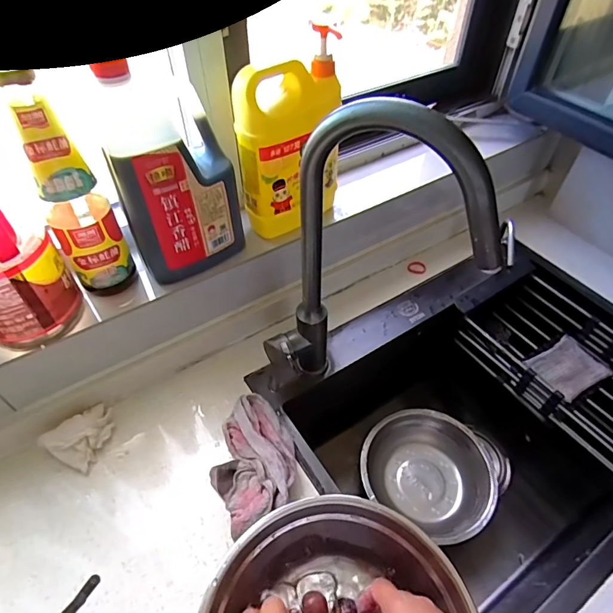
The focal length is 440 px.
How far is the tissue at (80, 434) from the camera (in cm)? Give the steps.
Endpoints: (102, 402), (62, 463)
Real size ≈ 9.4 cm
Size in the image = sqrt((102 - 62)^2 + (463 - 402)^2) = 73 px
Distance = focal length * real size / size in the image = 440 * 9.4 / 73 = 56.7 cm
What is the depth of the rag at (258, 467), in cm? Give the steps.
Endpoints: (240, 396), (239, 537)
Real size ≈ 17.5 cm
Size in the image = sqrt((240 - 239)^2 + (537 - 396)^2) = 141 px
Distance = focal length * real size / size in the image = 440 * 17.5 / 141 = 54.6 cm
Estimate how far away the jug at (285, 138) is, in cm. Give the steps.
Endpoints: (327, 25), (264, 238)
Real size ≈ 29.4 cm
Size in the image = sqrt((327 - 264)^2 + (238 - 25)^2) = 222 px
Distance = focal length * real size / size in the image = 440 * 29.4 / 222 = 58.3 cm
